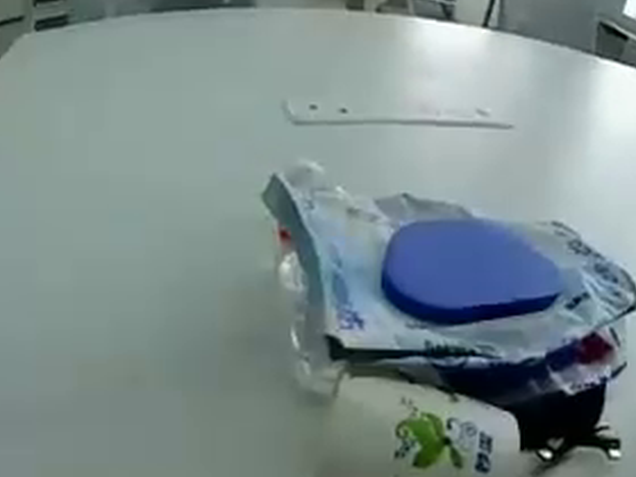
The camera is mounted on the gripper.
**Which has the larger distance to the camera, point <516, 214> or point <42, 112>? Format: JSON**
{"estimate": "point <42, 112>"}

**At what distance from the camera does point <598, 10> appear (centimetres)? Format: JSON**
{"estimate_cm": 240.5}

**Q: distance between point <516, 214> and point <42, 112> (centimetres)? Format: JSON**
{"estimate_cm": 53.7}

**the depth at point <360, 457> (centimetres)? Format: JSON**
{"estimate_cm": 16.5}

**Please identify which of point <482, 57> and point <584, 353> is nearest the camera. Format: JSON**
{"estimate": "point <584, 353>"}

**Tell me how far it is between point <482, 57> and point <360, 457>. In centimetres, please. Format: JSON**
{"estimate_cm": 86.5}

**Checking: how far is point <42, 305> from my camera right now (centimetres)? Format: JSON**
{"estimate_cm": 27.4}

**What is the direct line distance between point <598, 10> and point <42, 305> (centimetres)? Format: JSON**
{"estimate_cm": 322.6}

